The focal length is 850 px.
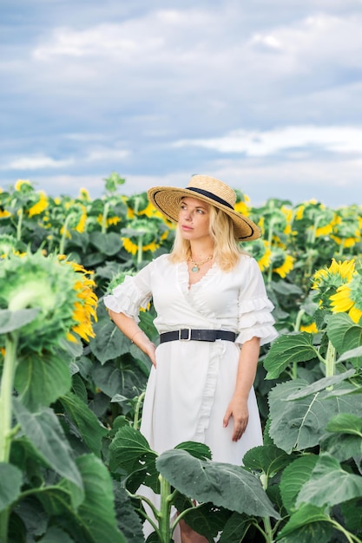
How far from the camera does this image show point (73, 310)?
1.63m

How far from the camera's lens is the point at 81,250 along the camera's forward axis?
6520 millimetres

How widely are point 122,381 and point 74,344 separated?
2.54m

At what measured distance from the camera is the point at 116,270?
555 cm

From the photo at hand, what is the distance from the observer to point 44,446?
4.61ft

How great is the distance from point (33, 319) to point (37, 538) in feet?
1.76

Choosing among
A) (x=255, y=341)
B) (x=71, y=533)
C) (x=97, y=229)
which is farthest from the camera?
(x=97, y=229)

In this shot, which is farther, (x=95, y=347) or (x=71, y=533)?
(x=95, y=347)

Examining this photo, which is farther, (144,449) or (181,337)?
(181,337)

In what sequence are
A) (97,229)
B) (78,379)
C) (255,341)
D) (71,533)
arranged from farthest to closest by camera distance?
(97,229) → (255,341) → (78,379) → (71,533)

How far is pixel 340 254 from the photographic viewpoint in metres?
7.80

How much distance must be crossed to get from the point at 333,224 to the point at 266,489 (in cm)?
623

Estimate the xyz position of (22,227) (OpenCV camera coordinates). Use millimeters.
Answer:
(-1201, -331, 6449)

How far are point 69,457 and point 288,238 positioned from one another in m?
6.62

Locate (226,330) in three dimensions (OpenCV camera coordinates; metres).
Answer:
(0.17, 0.23, 3.29)

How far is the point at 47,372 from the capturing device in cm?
157

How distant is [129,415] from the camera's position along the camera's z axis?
4.80 metres

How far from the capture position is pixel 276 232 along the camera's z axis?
291 inches

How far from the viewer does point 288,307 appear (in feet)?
23.7

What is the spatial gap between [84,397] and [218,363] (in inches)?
31.7

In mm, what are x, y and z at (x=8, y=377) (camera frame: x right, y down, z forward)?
(-298, 183, 1471)

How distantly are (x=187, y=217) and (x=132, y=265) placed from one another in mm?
2650

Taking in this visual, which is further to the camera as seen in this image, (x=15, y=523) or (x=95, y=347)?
(x=95, y=347)
